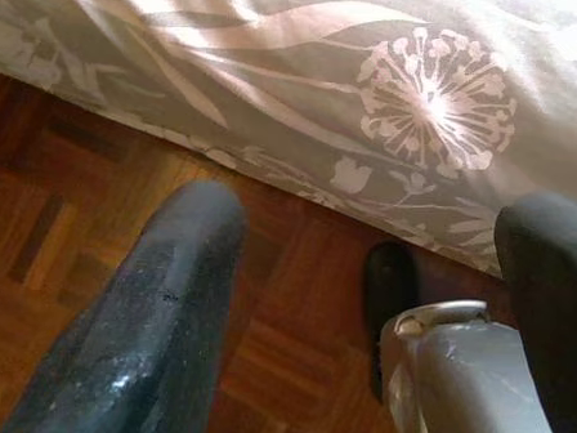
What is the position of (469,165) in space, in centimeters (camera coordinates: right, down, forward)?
(9.8, -2.8, 27.5)

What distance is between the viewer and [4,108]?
2.513 ft

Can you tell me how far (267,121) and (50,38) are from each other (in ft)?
0.529

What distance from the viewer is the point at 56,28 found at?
336 mm

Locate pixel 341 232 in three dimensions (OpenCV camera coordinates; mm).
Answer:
(70, 21, 686)

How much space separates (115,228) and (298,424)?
35.9 centimetres

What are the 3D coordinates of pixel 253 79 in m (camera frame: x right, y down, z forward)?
(-0.021, -0.079, 0.297)

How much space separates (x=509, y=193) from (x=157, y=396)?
25.6cm

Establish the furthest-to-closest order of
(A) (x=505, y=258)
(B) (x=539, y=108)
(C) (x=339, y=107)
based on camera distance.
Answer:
(C) (x=339, y=107)
(B) (x=539, y=108)
(A) (x=505, y=258)

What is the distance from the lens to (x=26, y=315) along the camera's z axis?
75.3 centimetres

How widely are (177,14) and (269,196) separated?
422 millimetres

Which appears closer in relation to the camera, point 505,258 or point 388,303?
point 505,258

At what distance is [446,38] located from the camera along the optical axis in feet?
0.836

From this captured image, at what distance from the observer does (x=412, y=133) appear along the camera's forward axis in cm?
27.8

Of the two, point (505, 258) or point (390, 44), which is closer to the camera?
point (505, 258)

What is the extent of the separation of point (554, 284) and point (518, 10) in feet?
0.713

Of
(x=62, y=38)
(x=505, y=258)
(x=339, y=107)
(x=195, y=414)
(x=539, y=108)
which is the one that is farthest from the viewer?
(x=62, y=38)

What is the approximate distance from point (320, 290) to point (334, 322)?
0.151ft

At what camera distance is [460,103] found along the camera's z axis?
0.264 meters

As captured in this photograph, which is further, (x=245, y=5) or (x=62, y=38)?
(x=62, y=38)

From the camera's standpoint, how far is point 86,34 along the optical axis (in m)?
0.324

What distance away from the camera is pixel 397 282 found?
0.639 meters

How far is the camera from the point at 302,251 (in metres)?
0.692
